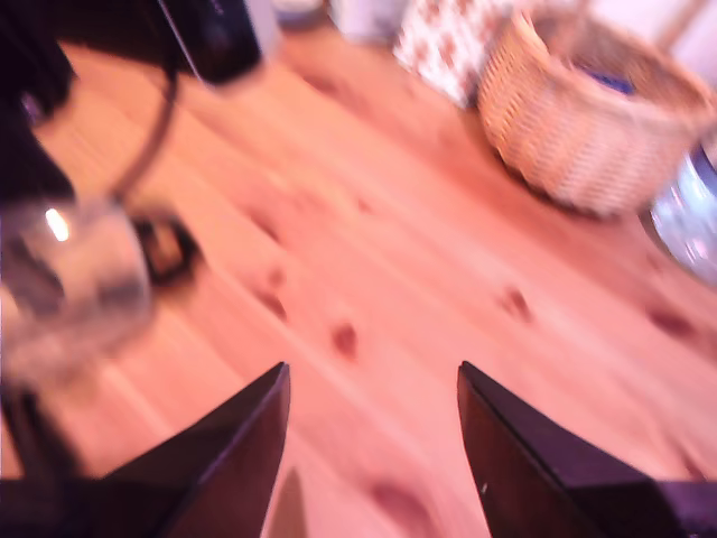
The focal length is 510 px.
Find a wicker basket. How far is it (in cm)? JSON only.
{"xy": [590, 145], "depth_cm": 44.0}
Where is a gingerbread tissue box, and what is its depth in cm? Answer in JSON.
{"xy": [446, 34], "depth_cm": 56.2}
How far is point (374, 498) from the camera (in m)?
0.277
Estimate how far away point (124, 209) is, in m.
0.369
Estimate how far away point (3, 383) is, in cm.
26.9
